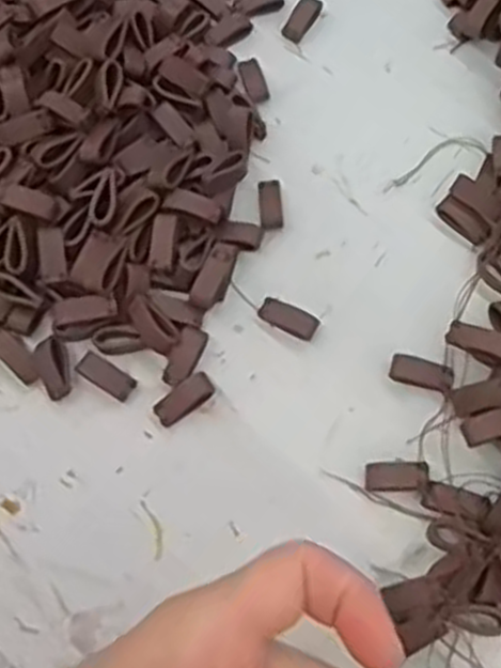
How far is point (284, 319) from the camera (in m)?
0.336
